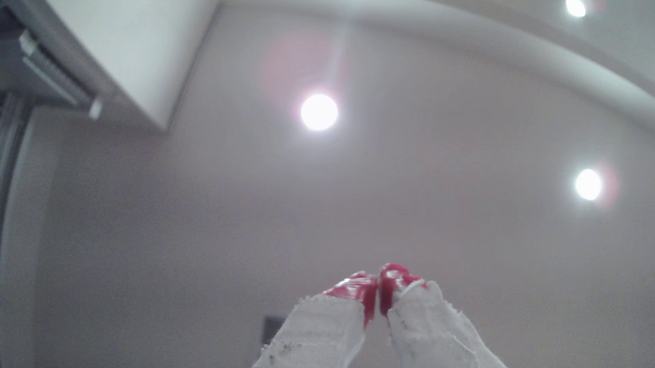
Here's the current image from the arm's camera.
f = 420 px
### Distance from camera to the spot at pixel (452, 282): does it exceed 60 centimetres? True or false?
True

